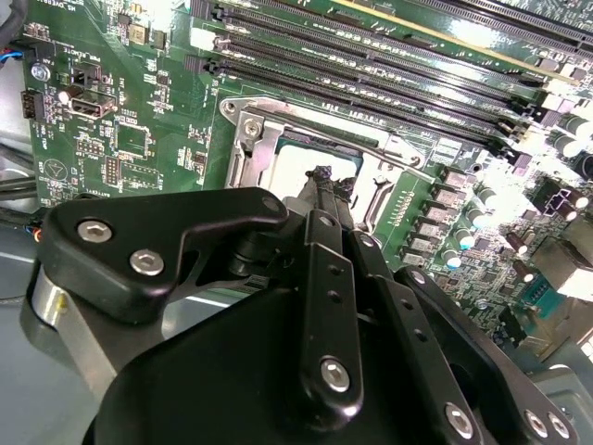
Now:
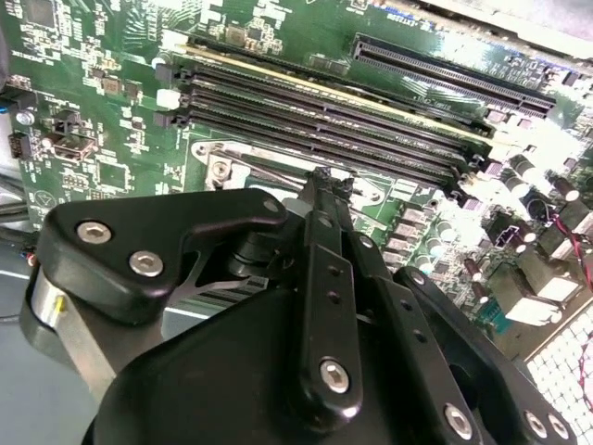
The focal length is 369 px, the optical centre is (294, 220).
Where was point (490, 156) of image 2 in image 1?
[544, 105]
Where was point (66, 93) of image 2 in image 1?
[87, 43]
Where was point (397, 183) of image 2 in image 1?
[438, 144]
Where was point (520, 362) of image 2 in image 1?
[571, 345]
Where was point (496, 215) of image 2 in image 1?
[543, 181]
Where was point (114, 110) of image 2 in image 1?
[138, 63]
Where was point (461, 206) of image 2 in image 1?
[512, 164]
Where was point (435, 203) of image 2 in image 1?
[478, 168]
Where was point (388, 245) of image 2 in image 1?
[428, 215]
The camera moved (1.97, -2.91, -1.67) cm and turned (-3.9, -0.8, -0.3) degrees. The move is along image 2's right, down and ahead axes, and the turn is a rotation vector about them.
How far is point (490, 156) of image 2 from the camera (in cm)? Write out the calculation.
In image 1: (544, 105)
Lens distortion: small
Without the rotation = (544, 105) rotated by (3.9, 0.8, 0.3) degrees = (558, 77)
Parallax in y = 77 - 156 = -79 px
Pixels from centre = 77 - 220 = -143 px
Depth = (focal length * move down - pixels from centre * move ahead) / parallax = (369 * (-2.91) - (-143) * (-1.67)) / (-79) = (-1073.79 - 238.81) / (-79) = -1312.6 / (-79) = 16.6 cm
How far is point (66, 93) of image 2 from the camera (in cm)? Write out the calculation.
In image 1: (87, 43)
Lens distortion: small
Without the rotation = (87, 43) rotated by (3.9, 0.8, 0.3) degrees = (87, 11)
Parallax in y = 11 - 93 = -82 px
Pixels from centre = 11 - 220 = -209 px
Depth = (focal length * move down - pixels from centre * move ahead) / parallax = (369 * (-2.91) - (-209) * (-1.67)) / (-82) = (-1073.79 - 349.03) / (-82) = -1422.82 / (-82) = 17.4 cm
